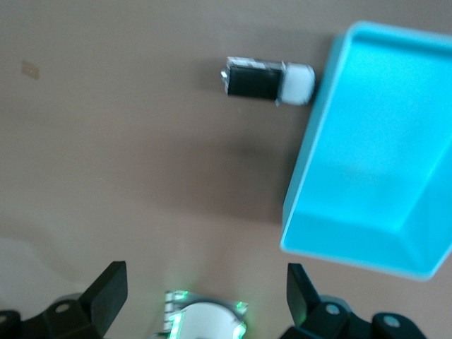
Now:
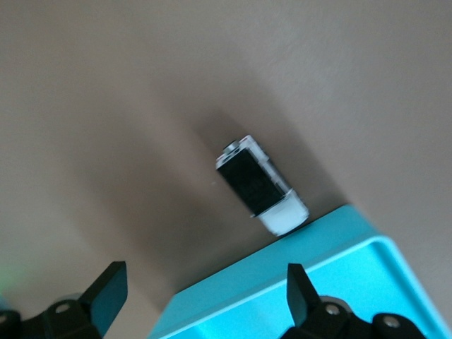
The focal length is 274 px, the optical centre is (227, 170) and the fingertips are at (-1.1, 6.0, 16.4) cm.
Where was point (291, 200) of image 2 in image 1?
[290, 70]
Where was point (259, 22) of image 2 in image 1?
out of view
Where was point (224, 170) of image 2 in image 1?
[232, 91]
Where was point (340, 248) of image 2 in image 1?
[334, 70]
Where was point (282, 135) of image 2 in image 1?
[249, 36]
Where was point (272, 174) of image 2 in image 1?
[262, 65]
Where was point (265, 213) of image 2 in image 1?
[283, 94]
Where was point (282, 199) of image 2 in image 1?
[285, 75]
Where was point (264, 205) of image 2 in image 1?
[274, 89]
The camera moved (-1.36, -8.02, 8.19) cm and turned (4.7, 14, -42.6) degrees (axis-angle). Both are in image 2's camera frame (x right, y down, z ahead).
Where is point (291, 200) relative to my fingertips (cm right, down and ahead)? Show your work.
In image 1: (290, 70)
Lens distortion: small
With the camera's turn undone = (290, 70) rotated by (-4.7, -14, 42.6) degrees = (267, 138)
Disparity in y = 138 − 200 = -62 px
Pixels from centre = 138 − 170 = -32 px
Depth = (focal length × move down − pixels from centre × move ahead) ÷ disparity = (274 × (-8.02) − (-32) × 8.19) ÷ (-62) = (-2197.48 − (-262.08)) ÷ (-62) = -1935.4 ÷ (-62) = 31.2 cm
Right of the camera = (x − centre x) × depth ÷ focal length = (291 − 227) × 31.2 ÷ 274 = 7.3 cm
Down from the camera = (y − centre y) × depth ÷ focal length = (200 − 170) × 31.2 ÷ 274 = 3.4 cm
From the fingertips = (right, down, depth) − fingertips = (7.3, 3.4, 31.2) − (-1.1, 6.0, 16.4) = (8.4, -2.6, 14.8) cm
If I closed now, would that point be between the fingertips? no
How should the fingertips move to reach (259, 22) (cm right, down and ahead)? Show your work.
In image 1: out of view, so can't triangulate
Estimated depth ≈ 29.7 cm
Right of the camera ≈ 3.5 cm
Down from the camera ≈ -16.2 cm
From the fingertips = (right, down, depth) − fingertips = (3.5, -16.2, 29.7) − (-1.1, 6.0, 16.4) = (4.6, -22.2, 13.3) cm
If I closed now, would that point be between the fingertips? no
